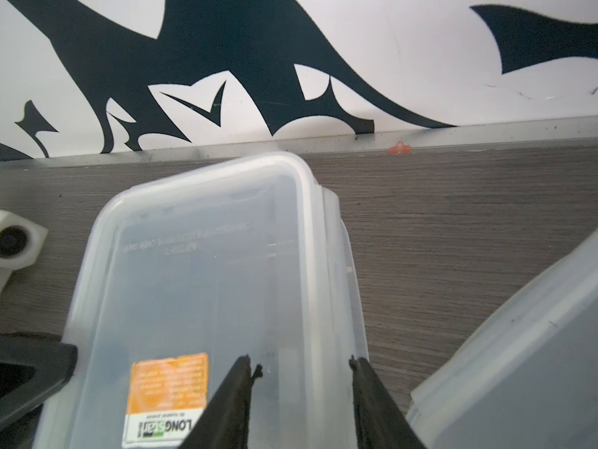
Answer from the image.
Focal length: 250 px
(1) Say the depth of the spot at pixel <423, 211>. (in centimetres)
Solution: 20.9
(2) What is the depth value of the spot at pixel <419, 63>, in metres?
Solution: 0.194
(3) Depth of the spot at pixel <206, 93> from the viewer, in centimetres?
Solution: 27.2
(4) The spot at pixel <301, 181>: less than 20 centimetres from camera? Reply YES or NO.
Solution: YES
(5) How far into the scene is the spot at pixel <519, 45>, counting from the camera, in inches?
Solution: 6.6
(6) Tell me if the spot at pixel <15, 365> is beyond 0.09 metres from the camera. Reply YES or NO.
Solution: YES
